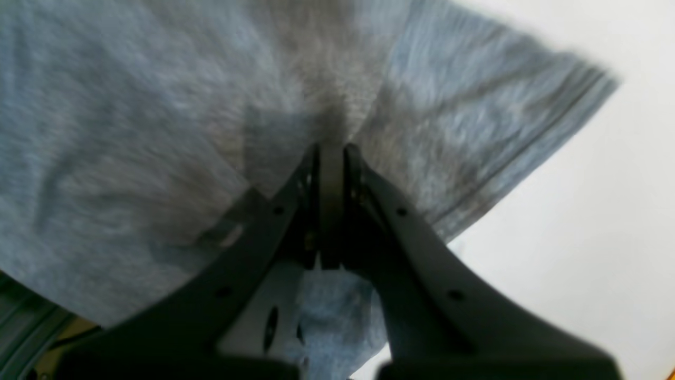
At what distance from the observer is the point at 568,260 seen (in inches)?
6.79

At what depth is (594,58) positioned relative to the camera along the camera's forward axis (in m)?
0.133

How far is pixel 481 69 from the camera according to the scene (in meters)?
0.134

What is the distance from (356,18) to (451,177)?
0.090 m

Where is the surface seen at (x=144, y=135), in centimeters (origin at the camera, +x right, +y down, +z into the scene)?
(-9.6, -2.7, 14.2)

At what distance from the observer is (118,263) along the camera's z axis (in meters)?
0.169

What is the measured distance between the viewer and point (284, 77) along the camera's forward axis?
133 mm

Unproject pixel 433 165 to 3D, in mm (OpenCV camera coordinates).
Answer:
(49, -13, 150)

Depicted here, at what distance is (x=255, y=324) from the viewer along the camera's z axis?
6.0 cm

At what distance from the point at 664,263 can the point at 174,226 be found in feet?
0.965

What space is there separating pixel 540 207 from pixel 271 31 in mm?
165

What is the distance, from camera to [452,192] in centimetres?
15.6

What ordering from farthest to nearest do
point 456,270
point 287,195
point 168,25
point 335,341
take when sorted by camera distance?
point 335,341 → point 168,25 → point 287,195 → point 456,270

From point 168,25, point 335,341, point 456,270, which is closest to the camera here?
point 456,270

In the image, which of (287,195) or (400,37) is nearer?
(287,195)

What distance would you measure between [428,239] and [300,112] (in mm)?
93

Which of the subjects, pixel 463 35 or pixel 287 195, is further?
pixel 463 35

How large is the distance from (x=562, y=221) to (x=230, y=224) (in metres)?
0.187

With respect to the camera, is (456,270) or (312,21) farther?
(312,21)

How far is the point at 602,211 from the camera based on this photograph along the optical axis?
161 millimetres

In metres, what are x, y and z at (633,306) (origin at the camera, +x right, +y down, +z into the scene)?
(0.194, 0.076, 0.187)

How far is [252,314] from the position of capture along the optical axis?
5.7cm

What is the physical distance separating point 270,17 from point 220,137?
2.34 inches
